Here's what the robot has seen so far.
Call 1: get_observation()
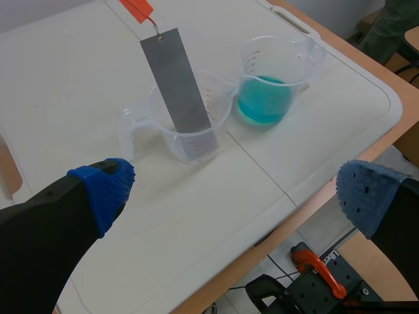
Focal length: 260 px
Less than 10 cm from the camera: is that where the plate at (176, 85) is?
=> No
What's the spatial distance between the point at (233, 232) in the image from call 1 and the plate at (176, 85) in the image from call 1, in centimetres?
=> About 18.5 cm
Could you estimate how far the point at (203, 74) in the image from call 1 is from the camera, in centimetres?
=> About 31.2 cm
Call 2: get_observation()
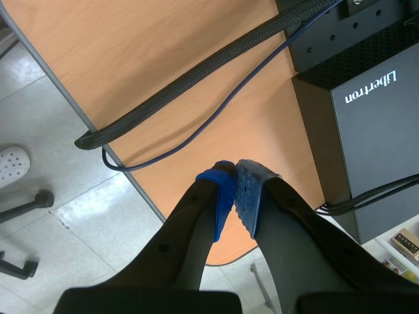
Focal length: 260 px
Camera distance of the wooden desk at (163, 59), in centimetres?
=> About 26.5 cm
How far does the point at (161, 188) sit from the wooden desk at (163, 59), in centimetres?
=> About 15.7 cm
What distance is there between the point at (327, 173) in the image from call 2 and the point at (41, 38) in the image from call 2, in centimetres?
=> About 36.2 cm
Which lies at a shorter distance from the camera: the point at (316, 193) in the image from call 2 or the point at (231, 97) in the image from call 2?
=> The point at (231, 97) in the image from call 2
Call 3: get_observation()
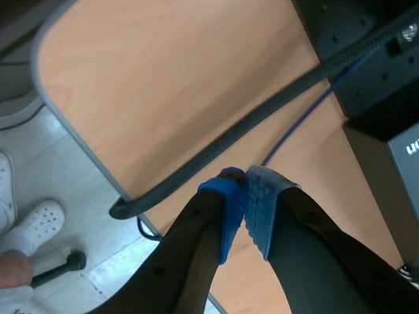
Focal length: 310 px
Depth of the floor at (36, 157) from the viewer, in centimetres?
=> About 95.6 cm
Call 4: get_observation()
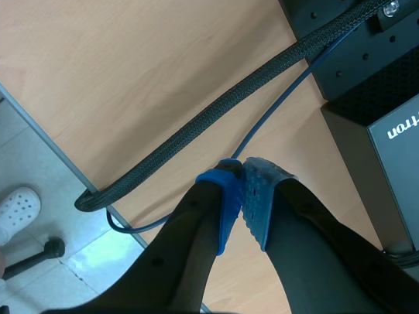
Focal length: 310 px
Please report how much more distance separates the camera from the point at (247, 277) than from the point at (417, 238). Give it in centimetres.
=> About 7.3 cm
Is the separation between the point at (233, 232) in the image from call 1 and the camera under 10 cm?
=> No
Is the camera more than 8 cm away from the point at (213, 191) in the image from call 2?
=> Yes
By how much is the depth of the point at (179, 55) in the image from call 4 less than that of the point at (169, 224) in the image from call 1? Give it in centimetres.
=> 4.4 cm
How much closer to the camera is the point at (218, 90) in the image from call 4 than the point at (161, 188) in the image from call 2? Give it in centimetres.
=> 5.5 cm
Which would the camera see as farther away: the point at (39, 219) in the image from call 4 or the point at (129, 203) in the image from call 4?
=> The point at (39, 219) in the image from call 4
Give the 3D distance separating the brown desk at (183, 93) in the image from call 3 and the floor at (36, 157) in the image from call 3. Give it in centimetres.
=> About 83.8 cm
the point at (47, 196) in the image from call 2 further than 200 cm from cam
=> No
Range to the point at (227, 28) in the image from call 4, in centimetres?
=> About 26.2 cm
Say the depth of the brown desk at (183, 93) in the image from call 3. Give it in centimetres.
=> About 29.3 cm
